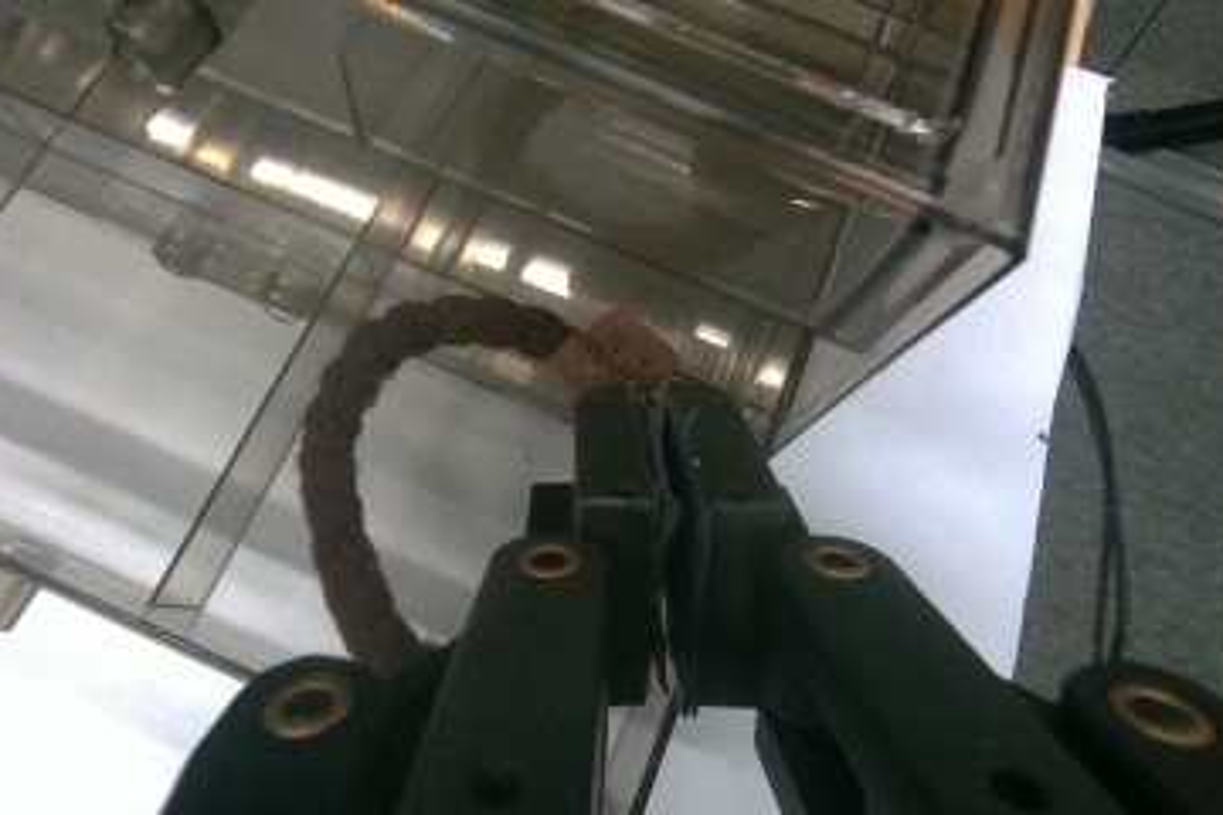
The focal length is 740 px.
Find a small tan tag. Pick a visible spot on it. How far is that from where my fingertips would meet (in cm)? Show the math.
Where the fingertips would meet: pixel (634, 450), depth: about 11.2 cm
Small tan tag: pixel (616, 354), depth: about 9.7 cm
Forward = object depth - fingertip depth = 9.7 - 11.2 = -1.5 cm
Right of the fingertips: about -0.4 cm
Down from the fingertips: about -1.3 cm
Distance = sqrt(forward^2 + right^2 + down^2) = sqrt((-1.5)^2 + (-0.4)^2 + (-1.3)^2) = 2.0 cm
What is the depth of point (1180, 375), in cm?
96.3
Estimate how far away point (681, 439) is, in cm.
8.8
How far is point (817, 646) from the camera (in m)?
0.062
